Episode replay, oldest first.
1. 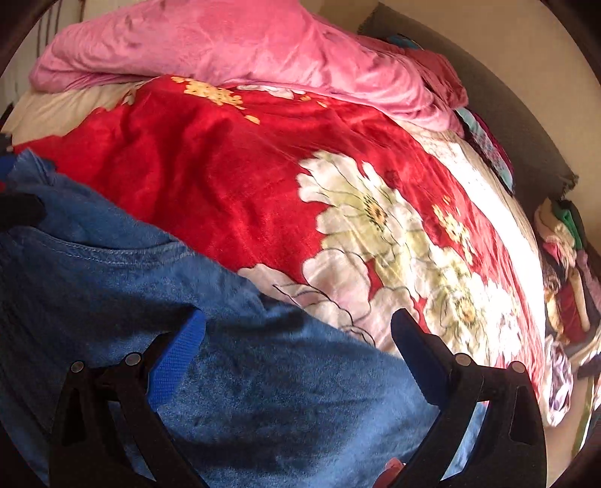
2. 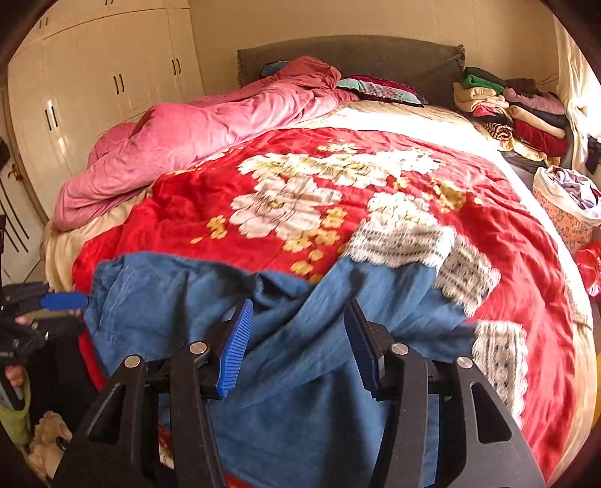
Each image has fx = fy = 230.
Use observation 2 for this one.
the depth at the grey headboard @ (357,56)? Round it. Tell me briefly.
I'd say 139 cm.
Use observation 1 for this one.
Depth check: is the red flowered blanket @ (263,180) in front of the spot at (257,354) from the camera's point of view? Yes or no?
No.
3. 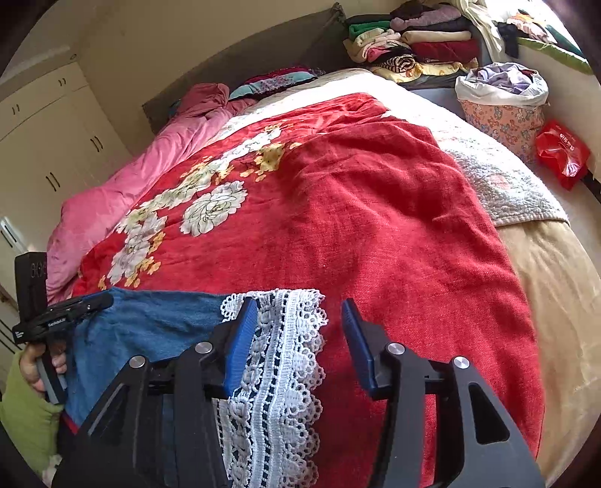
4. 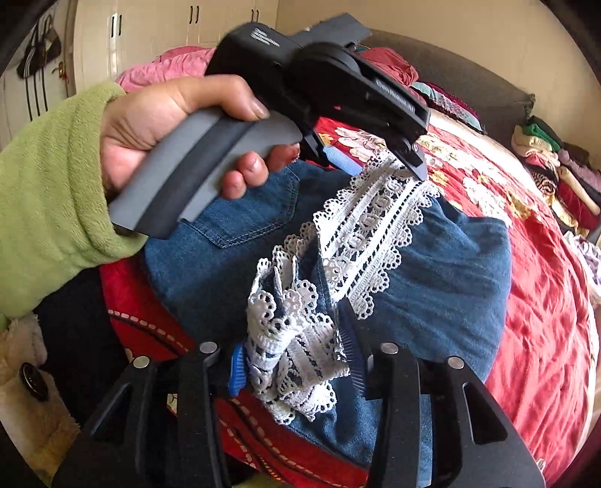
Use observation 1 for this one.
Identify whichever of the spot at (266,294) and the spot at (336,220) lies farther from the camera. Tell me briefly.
Looks like the spot at (336,220).
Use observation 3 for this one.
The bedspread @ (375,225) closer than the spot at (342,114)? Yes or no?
Yes.
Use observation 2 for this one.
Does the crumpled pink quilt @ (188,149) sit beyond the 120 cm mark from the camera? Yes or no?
No.
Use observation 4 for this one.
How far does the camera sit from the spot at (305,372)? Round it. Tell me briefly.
10 cm.
